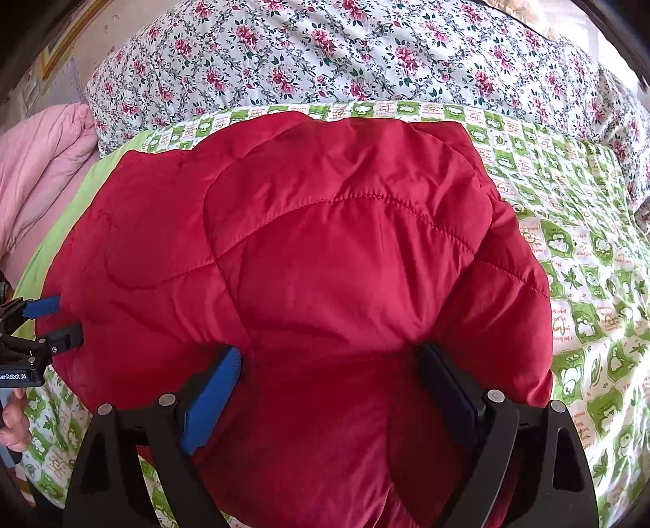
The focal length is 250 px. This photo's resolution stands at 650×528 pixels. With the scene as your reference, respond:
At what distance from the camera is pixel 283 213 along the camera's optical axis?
0.126m

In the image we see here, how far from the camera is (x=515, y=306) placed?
0.315ft

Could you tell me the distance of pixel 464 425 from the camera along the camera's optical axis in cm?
6.3

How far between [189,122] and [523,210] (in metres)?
0.614

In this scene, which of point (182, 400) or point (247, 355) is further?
point (247, 355)

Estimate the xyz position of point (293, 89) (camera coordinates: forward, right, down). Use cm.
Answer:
(37.2, -6.9, -35.8)

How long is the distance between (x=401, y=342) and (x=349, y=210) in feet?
0.226

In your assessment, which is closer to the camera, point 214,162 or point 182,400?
point 182,400

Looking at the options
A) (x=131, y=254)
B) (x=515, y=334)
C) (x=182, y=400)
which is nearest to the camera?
(x=182, y=400)

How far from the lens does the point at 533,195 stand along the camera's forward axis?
0.755ft

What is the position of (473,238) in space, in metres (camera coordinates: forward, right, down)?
(0.116, 0.077, -0.021)

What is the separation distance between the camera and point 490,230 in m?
0.120

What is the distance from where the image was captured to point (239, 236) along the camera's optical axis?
0.121m

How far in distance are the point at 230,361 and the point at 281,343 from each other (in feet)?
0.080

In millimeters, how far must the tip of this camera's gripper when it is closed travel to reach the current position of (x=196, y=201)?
122

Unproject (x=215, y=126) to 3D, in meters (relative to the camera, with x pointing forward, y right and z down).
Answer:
(0.402, -0.231, -0.307)

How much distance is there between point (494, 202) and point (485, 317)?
0.272 feet

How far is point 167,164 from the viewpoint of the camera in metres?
0.218

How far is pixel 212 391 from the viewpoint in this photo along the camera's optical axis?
0.258ft

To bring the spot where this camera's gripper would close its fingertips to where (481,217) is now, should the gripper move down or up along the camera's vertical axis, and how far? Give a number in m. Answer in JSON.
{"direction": "up", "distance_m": 0.071}

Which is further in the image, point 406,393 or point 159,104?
point 159,104

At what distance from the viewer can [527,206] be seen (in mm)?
212

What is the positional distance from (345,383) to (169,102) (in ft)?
2.130

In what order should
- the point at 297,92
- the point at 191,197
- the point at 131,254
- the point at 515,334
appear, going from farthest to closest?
the point at 297,92 > the point at 191,197 > the point at 131,254 > the point at 515,334

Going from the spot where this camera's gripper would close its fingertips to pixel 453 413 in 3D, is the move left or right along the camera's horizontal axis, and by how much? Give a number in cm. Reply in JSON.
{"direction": "right", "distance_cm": 4.3}

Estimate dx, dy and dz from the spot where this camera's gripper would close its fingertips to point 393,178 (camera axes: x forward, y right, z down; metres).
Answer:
(0.004, 0.036, -0.094)

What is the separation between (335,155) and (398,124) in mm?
82
